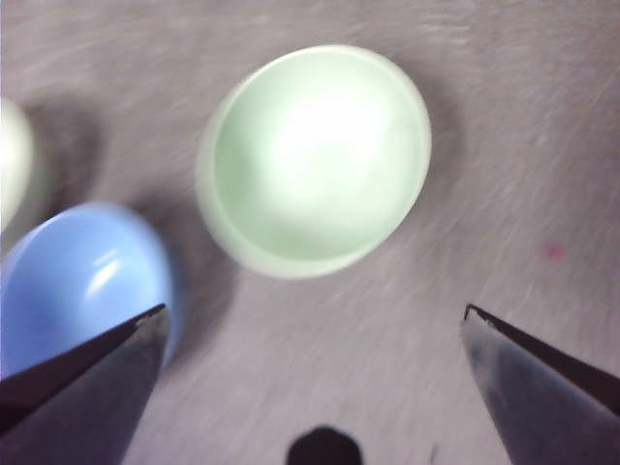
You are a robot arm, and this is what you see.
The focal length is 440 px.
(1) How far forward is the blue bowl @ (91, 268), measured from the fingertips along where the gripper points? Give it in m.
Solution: 0.183 m
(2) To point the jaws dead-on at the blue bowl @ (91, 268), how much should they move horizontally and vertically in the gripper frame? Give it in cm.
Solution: Left by 17.0 cm and down by 7.4 cm
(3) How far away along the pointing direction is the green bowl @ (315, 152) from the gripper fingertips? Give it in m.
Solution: 0.189 m
